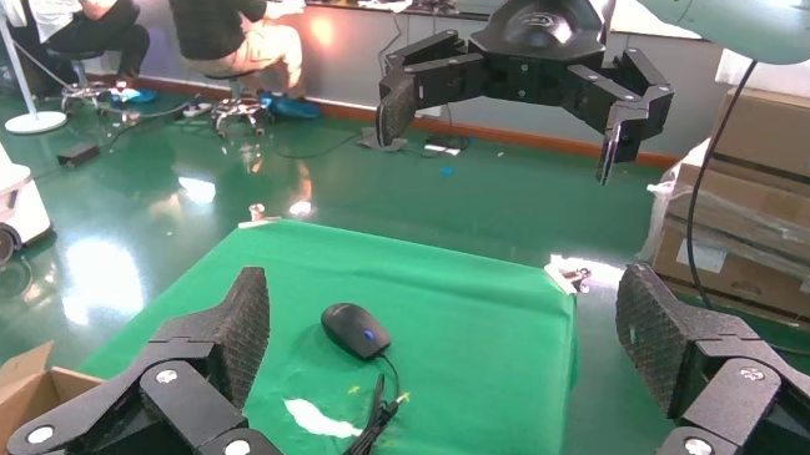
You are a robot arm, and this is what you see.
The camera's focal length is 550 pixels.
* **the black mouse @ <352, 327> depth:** 72.2 cm
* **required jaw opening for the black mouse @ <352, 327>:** 5.8 cm
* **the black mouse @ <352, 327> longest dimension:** 9.5 cm
